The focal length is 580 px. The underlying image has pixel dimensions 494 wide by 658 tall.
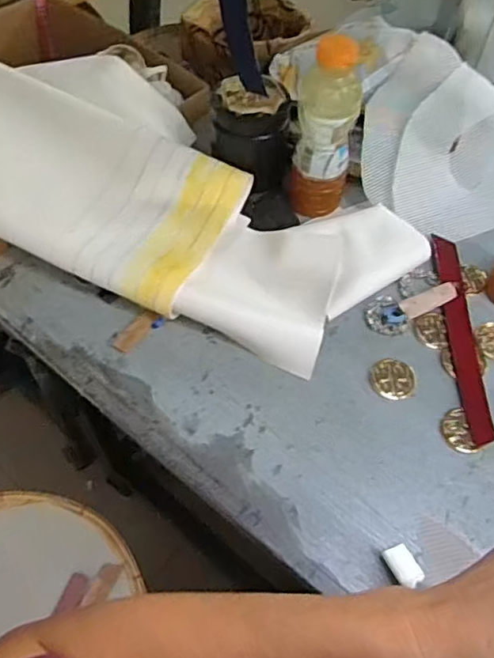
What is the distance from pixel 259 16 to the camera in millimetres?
1101

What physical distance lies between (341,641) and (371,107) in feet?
2.089

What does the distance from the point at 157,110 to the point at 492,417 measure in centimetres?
53.4

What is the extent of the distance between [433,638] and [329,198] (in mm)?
509

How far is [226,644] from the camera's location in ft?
1.000

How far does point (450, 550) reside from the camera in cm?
49.1

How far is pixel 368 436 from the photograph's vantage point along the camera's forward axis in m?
0.552

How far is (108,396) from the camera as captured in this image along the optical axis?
1.877 feet

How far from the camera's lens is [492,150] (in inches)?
28.56

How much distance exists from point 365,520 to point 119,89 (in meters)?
0.575

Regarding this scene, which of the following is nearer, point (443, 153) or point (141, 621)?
point (141, 621)

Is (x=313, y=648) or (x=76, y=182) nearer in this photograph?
(x=313, y=648)

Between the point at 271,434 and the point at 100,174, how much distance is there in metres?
0.355

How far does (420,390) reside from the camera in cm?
57.7

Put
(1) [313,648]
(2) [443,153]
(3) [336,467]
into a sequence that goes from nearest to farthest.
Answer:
(1) [313,648]
(3) [336,467]
(2) [443,153]

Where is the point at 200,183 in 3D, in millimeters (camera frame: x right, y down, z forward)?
(-54, -170, 673)

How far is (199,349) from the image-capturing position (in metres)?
0.602

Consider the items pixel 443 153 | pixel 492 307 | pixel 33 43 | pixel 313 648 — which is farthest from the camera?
pixel 33 43

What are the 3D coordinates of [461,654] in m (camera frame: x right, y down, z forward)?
(0.101, 0.154, 0.271)

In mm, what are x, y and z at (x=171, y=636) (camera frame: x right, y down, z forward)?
(-40, 163, 311)

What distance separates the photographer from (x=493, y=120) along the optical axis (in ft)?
2.423

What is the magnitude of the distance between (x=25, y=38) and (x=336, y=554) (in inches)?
33.89

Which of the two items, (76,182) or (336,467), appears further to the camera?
(76,182)
